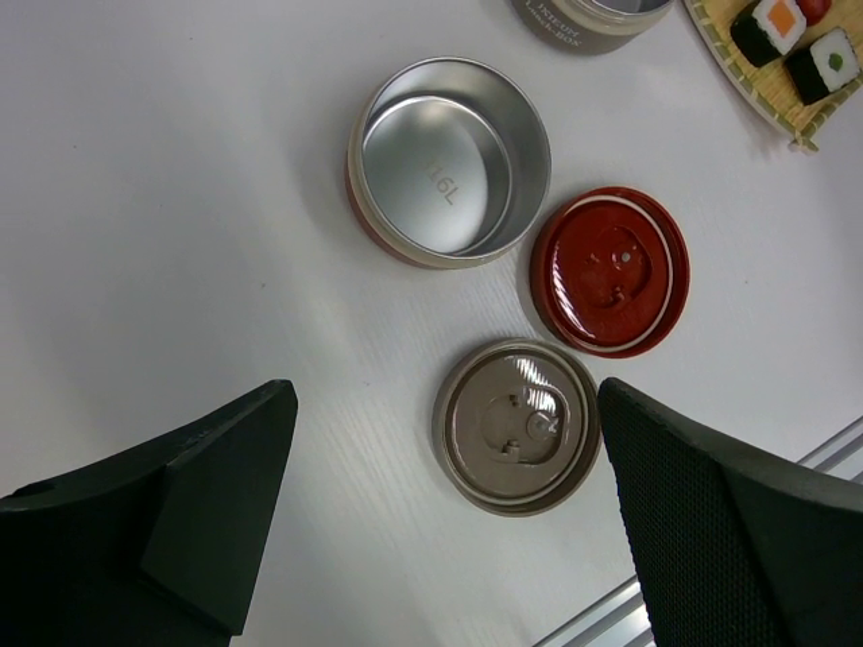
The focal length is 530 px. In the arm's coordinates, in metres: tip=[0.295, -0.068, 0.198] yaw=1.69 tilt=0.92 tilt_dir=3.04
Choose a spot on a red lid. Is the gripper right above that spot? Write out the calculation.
Red lid: pixel (610, 263)
Where the gripper would land: (365, 361)
Error right in the picture ≈ 0.170 m
Error up in the picture ≈ 0.065 m
Picture right, in the arm's axes = (cos(yaw), sin(yaw)) = (cos(1.69), sin(1.69)) = (-0.119, 0.993)
Picture up, in the arm's axes = (-sin(yaw), cos(yaw)) = (-0.993, -0.119)
Move = error right · picture right + error up · picture up = 0.170 · (-0.119, 0.993) + 0.065 · (-0.993, -0.119) = (-0.085, 0.161) m
Target = tip + move = (0.295, -0.068) + (-0.085, 0.161) = (0.210, 0.093) m
Distance to move = √((-0.085)² + 0.161²) = 0.182 m
Lined up (within 0.02 m)? 0.182 ≥ 0.02, so no
